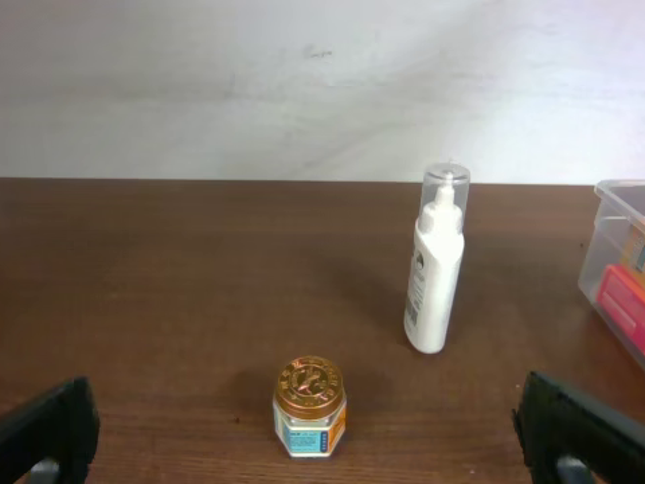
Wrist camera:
To avoid the white squeeze bottle, does the gripper go right or left?

left

What vertical direction in the picture is the small gold-lidded jar from the white squeeze bottle, up or down?

down

In terms of the image's left and right, which way does the small gold-lidded jar go to reach the white squeeze bottle?

right

